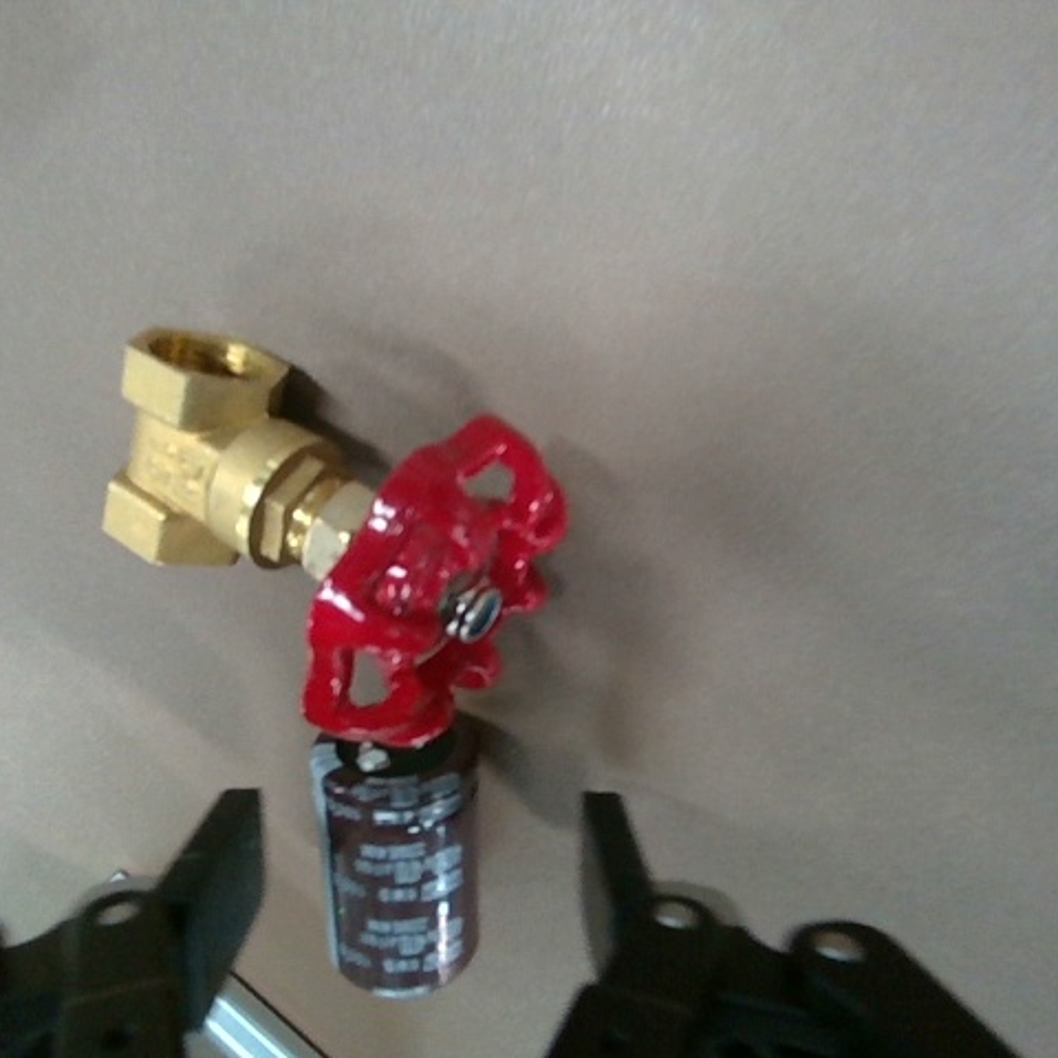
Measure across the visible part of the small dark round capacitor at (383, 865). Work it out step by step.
Real size ≈ 2.6 cm
Edges: (325, 870), (475, 858)
Size in pixels = √((475 − 325)² + (870 − 858)²) = 150 px
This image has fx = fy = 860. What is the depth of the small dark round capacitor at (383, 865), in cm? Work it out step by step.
Depth = focal length × real size ÷ size in pixels = 860 × 2.6 ÷ 150 = 14.9 cm
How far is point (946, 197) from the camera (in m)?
0.114
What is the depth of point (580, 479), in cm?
14.1
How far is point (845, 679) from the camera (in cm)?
14.1
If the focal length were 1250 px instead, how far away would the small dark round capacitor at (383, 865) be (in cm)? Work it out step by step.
Depth = focal length × real size ÷ size in pixels = 1250 × 2.6 ÷ 150 = 21.7 cm
